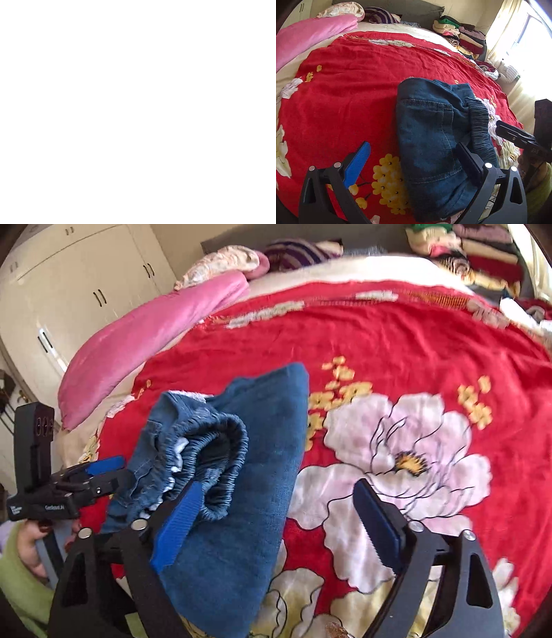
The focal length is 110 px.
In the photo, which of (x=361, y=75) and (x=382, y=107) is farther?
(x=361, y=75)

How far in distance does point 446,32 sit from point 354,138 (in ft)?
5.886

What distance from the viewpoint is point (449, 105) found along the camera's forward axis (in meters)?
0.134

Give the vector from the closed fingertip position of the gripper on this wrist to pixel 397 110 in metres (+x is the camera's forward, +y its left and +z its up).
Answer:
(0.003, 0.019, 0.039)

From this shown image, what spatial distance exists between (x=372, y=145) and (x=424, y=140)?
0.065 meters

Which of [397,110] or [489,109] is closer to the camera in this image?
[397,110]

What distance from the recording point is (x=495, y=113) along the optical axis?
27.9 cm

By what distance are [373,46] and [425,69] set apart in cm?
18.1

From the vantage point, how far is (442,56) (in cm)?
43.1

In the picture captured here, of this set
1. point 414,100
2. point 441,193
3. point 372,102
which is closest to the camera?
point 441,193

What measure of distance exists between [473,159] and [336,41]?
522 millimetres

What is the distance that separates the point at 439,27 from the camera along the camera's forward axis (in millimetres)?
1284

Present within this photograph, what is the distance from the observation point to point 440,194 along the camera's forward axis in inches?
3.26

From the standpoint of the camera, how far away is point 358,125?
5.06 inches

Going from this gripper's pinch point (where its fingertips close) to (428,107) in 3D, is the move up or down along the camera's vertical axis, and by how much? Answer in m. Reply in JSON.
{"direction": "up", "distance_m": 0.043}

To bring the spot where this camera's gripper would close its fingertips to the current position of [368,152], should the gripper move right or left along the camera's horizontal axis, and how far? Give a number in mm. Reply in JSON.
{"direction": "left", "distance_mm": 48}

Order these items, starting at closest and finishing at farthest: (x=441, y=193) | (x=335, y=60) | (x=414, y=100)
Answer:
(x=441, y=193), (x=414, y=100), (x=335, y=60)

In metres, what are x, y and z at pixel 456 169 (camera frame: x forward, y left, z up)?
(0.099, -0.048, -0.063)

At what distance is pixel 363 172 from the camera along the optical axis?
0.328 ft

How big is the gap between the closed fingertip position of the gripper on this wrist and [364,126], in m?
0.068

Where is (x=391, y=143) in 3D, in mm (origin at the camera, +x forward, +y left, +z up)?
(131, 27, -38)

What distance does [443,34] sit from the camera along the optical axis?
4.128 feet

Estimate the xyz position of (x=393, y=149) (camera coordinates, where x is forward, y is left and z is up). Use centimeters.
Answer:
(12.7, 2.5, -4.5)

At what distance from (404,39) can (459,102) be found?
1.640 feet

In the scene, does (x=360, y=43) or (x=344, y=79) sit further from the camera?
(x=360, y=43)

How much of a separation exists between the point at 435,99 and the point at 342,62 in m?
0.232

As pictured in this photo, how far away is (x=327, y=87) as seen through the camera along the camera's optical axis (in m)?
0.147
